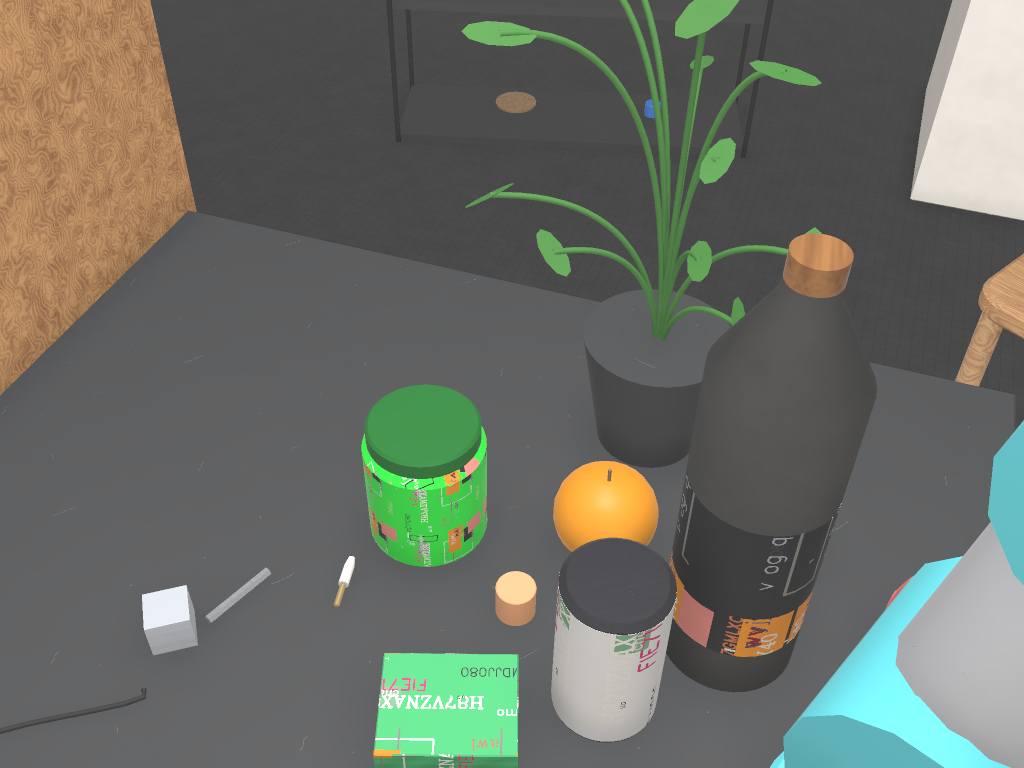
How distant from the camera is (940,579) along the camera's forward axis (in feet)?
1.705

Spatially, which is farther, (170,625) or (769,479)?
(170,625)

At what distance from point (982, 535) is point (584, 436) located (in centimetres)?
44.8

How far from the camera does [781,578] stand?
24.12 inches

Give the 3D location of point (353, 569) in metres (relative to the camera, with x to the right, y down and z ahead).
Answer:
(-0.110, 0.129, 0.755)

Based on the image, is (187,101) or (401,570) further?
(187,101)

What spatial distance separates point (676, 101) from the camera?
2493 millimetres

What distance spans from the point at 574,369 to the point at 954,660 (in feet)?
1.683

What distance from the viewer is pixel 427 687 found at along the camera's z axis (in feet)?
2.161

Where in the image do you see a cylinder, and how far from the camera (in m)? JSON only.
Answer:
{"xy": [515, 598], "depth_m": 0.711}

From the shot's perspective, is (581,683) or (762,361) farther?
(581,683)

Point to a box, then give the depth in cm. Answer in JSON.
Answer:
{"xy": [447, 711], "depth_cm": 64.7}

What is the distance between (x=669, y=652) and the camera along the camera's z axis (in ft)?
2.317

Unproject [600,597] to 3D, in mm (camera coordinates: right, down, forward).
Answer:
(48, 117, 596)

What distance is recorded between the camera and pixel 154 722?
671 mm

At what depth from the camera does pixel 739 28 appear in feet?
9.248

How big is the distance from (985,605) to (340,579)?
44.9 cm

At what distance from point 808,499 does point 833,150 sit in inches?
77.70

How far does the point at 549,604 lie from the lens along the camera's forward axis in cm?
73.9
